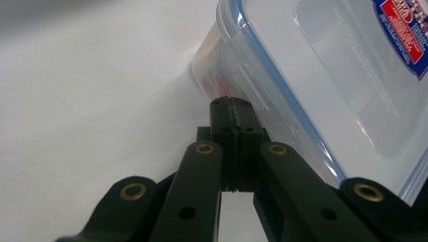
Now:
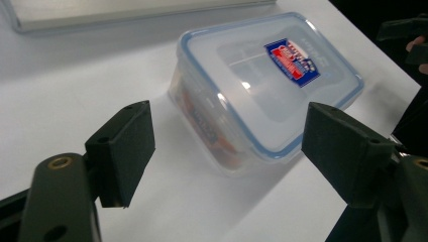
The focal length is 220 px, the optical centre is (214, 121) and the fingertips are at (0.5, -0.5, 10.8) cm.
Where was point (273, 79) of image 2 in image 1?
[378, 63]
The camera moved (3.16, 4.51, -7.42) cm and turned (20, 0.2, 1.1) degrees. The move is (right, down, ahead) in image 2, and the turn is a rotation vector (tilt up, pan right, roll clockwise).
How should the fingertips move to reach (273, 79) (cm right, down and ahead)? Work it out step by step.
Match in image 1: (378, 63)
Lens distortion: small
Without the rotation = (378, 63) rotated by (-20, -0.2, -1.1) degrees = (371, 138)
Shift in x = 371 − 273 = 98 px
Pixels from centre = 371 − 214 = 157 px
Depth = (focal length × move right − pixels from centre × move ahead) ÷ shift = (220 × 3.16 − 157 × (-7.42)) ÷ 98 = (695.2 − (-1164.94)) ÷ 98 = 1860.14 ÷ 98 = 19.0 cm
Right of the camera = (x − centre x) × depth ÷ focal length = (273 − 214) × 19.0 ÷ 220 = 5.1 cm
Down from the camera = (y − centre y) × depth ÷ focal length = (79 − 121) × 19.0 ÷ 220 = -3.6 cm
From the fingertips = (right, down, depth) − fingertips = (5.1, -3.6, 19.0) − (0.5, -0.5, 10.8) = (4.6, -3.1, 8.2) cm
Would the fingertips close on that exact spot? no
